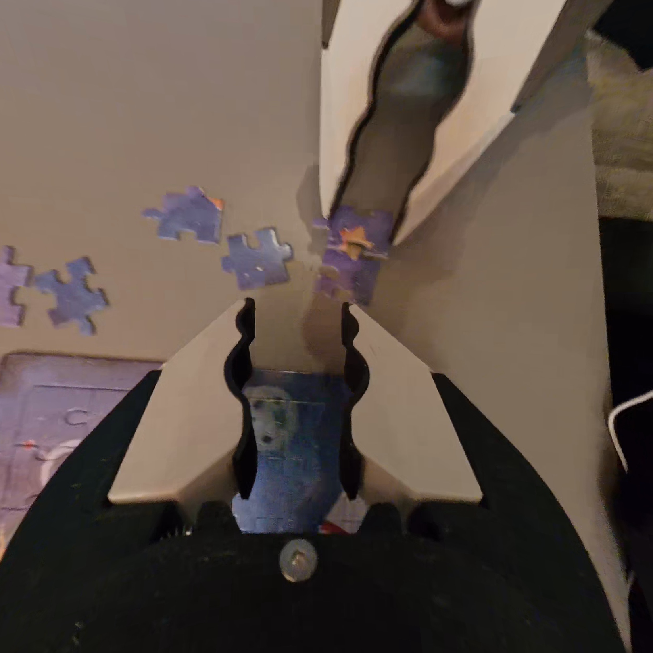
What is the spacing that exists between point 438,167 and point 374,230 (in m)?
0.053

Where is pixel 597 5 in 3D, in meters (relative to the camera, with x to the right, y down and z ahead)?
(0.083, -0.099, 0.111)

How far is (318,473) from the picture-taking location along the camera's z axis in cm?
15.5

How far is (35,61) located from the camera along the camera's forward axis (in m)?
0.181

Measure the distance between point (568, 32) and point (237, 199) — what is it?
146 mm

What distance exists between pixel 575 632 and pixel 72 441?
18.1 cm

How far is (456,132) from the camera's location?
0.133 meters

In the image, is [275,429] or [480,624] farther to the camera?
[275,429]

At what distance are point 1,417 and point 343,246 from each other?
0.616ft

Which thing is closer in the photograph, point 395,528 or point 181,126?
point 395,528

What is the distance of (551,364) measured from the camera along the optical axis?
0.185 m

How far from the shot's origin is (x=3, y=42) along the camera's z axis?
18.0 centimetres

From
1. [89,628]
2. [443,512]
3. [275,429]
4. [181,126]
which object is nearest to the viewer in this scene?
[89,628]

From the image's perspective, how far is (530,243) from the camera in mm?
201

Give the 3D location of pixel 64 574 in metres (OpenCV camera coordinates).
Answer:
(-0.042, 0.040, 0.047)

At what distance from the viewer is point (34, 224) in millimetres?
161

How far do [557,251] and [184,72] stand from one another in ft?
0.799

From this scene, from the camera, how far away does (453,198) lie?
200 mm

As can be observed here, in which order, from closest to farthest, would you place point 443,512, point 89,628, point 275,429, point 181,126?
1. point 89,628
2. point 443,512
3. point 275,429
4. point 181,126

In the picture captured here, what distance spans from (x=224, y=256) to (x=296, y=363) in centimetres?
6.9

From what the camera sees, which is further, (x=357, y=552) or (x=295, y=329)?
(x=295, y=329)

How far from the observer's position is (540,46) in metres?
0.117

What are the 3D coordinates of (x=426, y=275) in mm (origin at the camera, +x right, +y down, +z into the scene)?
(55, -28, 187)
